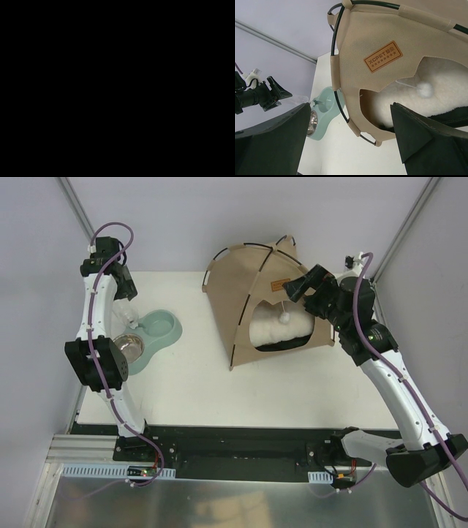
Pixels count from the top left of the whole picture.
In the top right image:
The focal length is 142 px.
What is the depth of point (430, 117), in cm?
36.8
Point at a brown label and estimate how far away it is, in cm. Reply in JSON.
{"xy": [383, 56], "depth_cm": 24.8}
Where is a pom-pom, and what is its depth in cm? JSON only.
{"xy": [425, 88], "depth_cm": 30.5}
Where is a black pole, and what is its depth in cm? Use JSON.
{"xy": [332, 40], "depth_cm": 25.1}
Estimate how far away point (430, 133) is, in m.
0.076
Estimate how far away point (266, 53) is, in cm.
78.6
